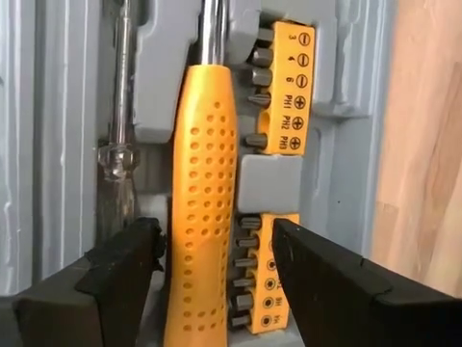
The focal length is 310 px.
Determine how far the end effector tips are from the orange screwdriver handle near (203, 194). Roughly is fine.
~2 centimetres.

